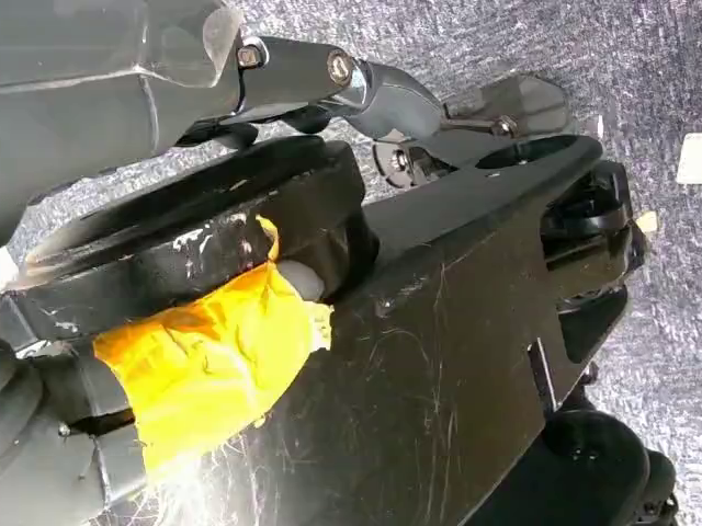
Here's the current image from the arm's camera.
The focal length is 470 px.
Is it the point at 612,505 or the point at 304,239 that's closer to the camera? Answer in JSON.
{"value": "point at 304,239"}
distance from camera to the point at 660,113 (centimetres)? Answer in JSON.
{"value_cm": 42.0}
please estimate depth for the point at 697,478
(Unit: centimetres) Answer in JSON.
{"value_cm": 53.9}
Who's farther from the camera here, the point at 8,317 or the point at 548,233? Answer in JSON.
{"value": "point at 548,233"}
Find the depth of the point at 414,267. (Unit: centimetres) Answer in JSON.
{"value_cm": 13.3}
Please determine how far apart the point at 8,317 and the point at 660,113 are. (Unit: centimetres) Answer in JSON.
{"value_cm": 48.7}
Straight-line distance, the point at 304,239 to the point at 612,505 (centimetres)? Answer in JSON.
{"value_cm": 21.5}
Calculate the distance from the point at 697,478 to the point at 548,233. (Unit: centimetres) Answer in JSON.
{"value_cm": 51.4}
